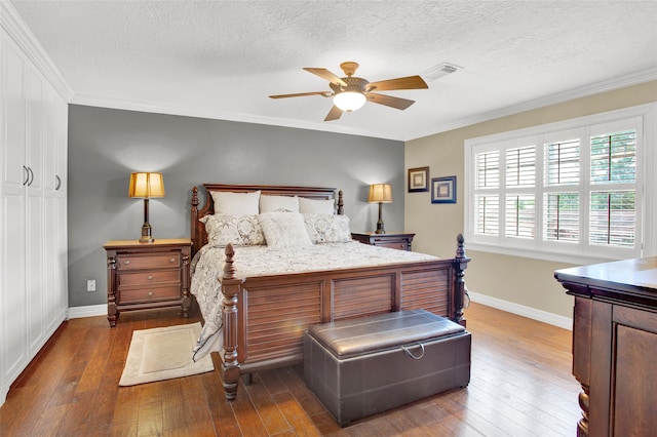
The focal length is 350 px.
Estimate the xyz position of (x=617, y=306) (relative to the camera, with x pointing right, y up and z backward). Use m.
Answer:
(0.67, -0.21, -0.83)

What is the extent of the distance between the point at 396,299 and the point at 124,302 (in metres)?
2.75

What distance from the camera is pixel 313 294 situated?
2.50m

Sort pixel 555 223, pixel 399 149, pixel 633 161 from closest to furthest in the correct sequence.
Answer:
pixel 633 161, pixel 555 223, pixel 399 149

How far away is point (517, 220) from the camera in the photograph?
414cm

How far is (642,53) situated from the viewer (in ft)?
8.86

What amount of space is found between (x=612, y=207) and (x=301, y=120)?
358 cm

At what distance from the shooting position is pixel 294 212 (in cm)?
422

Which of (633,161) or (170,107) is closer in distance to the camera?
(633,161)

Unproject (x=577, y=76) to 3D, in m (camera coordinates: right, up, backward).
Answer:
(2.22, 1.27, -3.16)

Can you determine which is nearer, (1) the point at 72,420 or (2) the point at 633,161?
(1) the point at 72,420

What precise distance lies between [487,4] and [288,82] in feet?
5.88

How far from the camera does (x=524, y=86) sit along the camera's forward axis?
3.44 meters

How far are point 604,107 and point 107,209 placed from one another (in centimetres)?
522

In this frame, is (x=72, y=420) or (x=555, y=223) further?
(x=555, y=223)

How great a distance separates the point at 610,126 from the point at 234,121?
4040 mm

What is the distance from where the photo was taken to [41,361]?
2.75 m

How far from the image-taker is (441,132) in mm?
5105

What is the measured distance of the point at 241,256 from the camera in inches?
124

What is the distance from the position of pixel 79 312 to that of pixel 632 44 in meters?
5.55

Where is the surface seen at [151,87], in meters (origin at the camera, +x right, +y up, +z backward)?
(-1.76, 1.30, -3.52)

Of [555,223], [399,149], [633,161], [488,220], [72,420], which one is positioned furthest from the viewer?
[399,149]

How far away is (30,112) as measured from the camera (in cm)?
270
